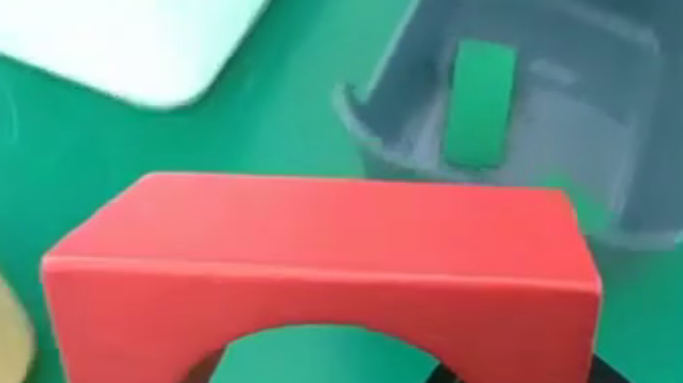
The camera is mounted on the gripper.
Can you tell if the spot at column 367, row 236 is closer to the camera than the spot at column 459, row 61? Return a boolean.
True
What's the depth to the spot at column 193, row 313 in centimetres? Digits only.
7.3
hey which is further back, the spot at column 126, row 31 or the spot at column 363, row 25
spot at column 363, row 25
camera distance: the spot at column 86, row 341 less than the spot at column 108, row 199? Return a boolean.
True
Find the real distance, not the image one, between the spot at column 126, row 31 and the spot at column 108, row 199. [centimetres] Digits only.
7.4
